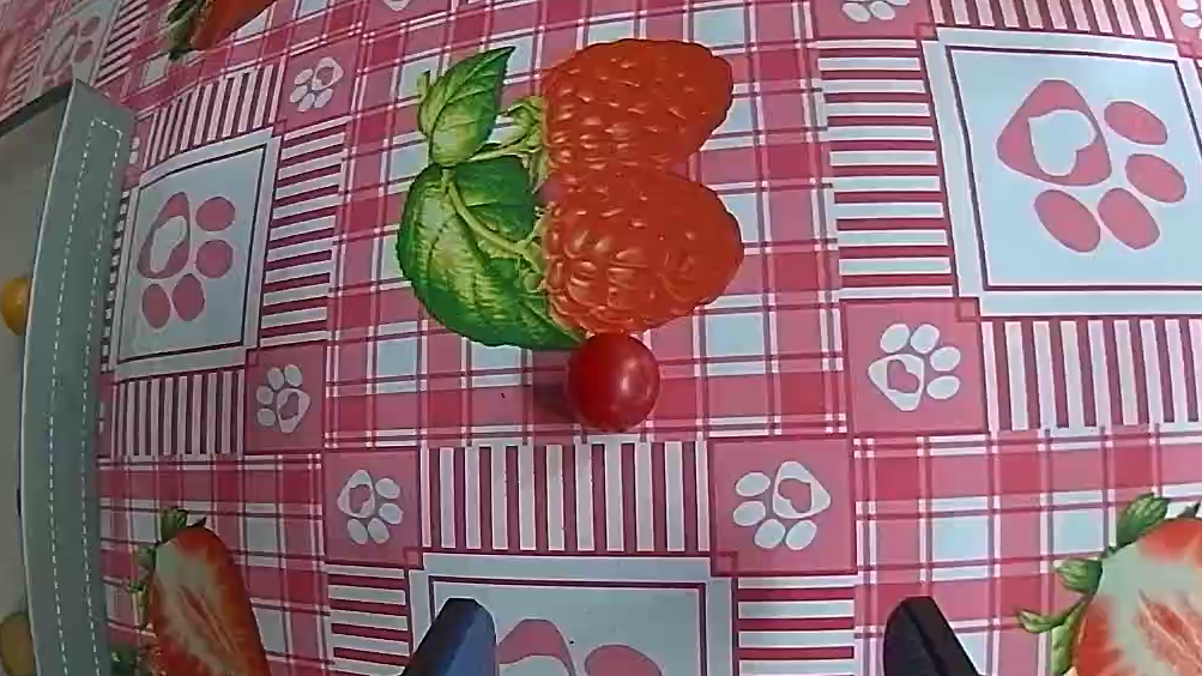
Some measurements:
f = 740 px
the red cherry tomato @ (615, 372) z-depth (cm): 14
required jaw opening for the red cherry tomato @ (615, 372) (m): 0.02
